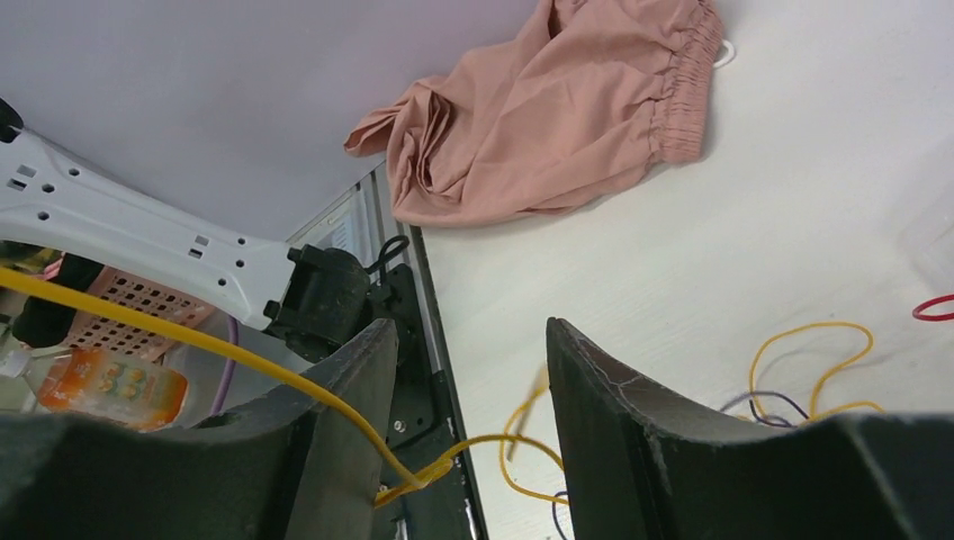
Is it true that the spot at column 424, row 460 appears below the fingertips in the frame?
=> yes
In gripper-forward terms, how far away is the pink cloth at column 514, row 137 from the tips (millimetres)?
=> 321 millimetres
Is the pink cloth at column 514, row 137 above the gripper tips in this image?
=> yes
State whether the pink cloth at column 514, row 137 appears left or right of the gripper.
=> right
